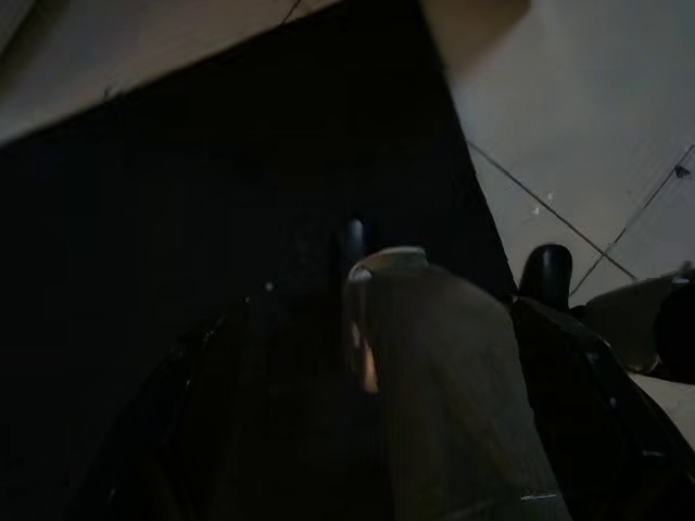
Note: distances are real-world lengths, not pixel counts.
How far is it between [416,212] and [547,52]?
0.296 meters

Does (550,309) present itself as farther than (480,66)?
No

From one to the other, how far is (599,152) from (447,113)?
9.10 inches

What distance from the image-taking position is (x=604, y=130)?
0.633 meters

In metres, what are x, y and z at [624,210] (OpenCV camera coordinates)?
(0.409, -0.077, 0.644)

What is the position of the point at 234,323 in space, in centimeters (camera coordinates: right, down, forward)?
(-2.6, 1.4, 9.8)

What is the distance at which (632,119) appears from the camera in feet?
2.071

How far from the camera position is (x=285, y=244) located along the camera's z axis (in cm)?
63.8

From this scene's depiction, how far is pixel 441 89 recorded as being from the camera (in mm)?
624

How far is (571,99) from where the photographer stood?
629 millimetres

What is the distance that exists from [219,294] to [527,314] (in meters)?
0.590

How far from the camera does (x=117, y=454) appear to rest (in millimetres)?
65

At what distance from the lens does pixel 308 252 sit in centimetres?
64.0

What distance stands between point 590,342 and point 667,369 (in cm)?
36.4

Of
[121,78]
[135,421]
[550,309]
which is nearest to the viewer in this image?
[135,421]

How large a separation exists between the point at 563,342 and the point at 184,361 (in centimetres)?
7.4

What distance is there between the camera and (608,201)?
64.3 centimetres

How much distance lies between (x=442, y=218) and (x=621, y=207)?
268 mm

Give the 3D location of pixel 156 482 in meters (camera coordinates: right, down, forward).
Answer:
(-0.029, 0.034, 0.066)

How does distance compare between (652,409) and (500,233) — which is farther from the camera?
(500,233)

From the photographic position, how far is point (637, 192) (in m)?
0.641

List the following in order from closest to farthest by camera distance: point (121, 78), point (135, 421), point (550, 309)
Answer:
point (135, 421), point (550, 309), point (121, 78)
